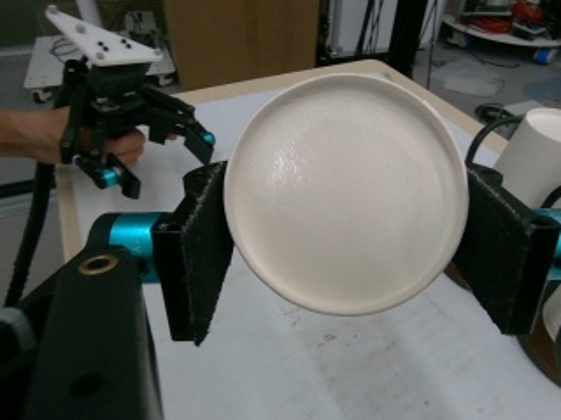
Check which of the spot at pixel [256, 153] and the spot at pixel [51, 39] is farther from the camera.
[a] the spot at pixel [51, 39]
[b] the spot at pixel [256, 153]
a
Please tell me the depth of the spot at pixel [540, 63] as seen from the camera.
[a] 2.48 metres
[b] 6.13 metres
[c] 3.90 metres
[d] 1.58 metres
a
Do you think the spot at pixel [148, 18] or the spot at pixel [328, 252] is closer to the camera?
[a] the spot at pixel [328, 252]
[b] the spot at pixel [148, 18]
a
The spot at pixel [332, 175] is it farther from camera than the spot at pixel [516, 42]?
[a] No
[b] Yes
a
Judging from the image, how far is the spot at pixel [51, 39] from the spot at pixel [148, 18]?
[a] 1.34 metres
[b] 0.36 metres
[c] 0.87 metres
[d] 0.56 metres
d
